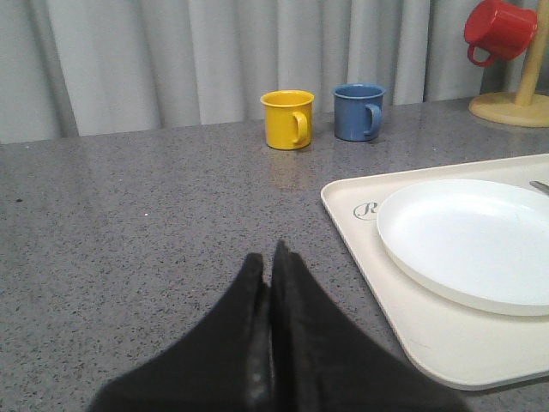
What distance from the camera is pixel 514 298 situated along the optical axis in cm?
31.9

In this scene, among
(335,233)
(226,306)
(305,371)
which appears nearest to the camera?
(305,371)

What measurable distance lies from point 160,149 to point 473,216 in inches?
17.02

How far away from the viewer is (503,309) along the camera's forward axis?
0.984ft

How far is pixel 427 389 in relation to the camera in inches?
2.37

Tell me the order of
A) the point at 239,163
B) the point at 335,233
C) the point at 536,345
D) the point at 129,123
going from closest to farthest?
the point at 536,345, the point at 335,233, the point at 239,163, the point at 129,123

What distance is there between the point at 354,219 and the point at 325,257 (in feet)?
0.22

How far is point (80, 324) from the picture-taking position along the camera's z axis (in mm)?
321

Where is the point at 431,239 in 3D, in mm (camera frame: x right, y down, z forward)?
(144, 48, 389)

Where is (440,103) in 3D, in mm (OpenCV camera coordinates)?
(297, -150, 761)

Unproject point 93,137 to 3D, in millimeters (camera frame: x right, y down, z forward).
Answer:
(-295, -80, 689)

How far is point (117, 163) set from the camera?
58.8 cm

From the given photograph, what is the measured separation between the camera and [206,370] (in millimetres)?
63

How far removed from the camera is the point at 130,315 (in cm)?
32.5

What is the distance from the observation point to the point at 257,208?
46.2 cm

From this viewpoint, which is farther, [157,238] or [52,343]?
[157,238]

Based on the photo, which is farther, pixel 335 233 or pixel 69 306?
pixel 335 233

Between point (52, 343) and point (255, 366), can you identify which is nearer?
point (255, 366)

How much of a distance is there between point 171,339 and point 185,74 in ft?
1.61

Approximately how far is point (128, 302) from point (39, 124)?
0.46m

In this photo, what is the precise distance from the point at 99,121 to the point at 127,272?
0.40 m

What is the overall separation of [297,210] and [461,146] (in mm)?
281

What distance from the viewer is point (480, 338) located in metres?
0.29
